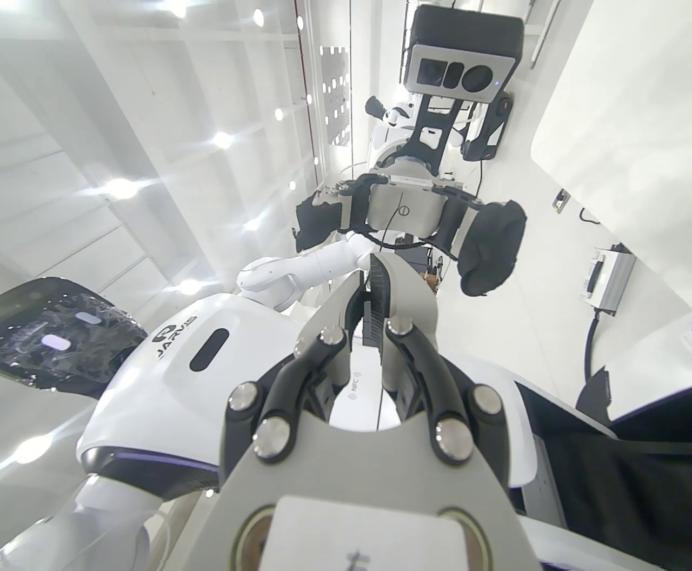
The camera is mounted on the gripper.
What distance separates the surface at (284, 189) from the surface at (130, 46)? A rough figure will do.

329 centimetres

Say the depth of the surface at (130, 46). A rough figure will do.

335 centimetres

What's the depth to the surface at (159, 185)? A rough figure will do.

403 centimetres

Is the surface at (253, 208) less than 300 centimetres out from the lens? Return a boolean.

false

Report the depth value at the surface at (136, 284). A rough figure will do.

409 centimetres

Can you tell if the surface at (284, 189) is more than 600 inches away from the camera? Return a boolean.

false

